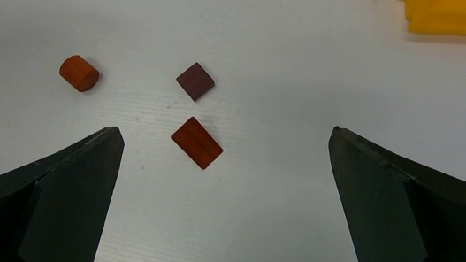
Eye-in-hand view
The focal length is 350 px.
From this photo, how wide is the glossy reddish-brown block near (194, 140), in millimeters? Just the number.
28

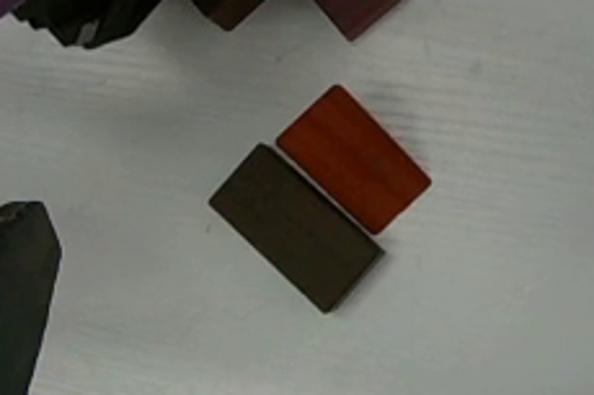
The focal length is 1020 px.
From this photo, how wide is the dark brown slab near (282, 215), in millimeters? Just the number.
29

